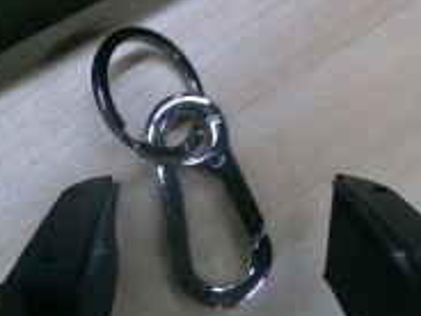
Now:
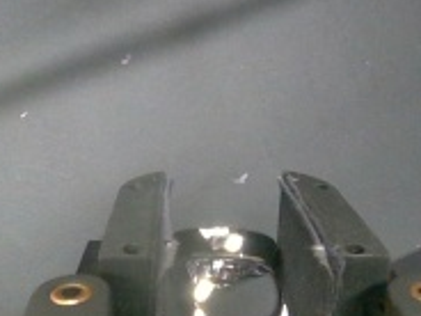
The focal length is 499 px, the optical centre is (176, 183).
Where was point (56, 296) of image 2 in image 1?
on the gripper
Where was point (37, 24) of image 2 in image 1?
out of view
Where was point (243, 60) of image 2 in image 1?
out of view
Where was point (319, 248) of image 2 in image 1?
on the gripper
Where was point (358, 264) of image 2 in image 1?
on the gripper
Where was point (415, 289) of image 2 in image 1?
on the gripper
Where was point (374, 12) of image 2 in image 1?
out of view
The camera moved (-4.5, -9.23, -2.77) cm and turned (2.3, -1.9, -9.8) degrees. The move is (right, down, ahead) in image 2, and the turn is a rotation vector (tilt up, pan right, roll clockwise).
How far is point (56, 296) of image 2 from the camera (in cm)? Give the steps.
Same point in image 1: it moves with the camera, so can't triangulate
Depth by eye ≈ 7.1 cm
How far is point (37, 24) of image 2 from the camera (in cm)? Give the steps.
Same point in image 1: out of view, so can't triangulate
Depth by eye ≈ 14.1 cm
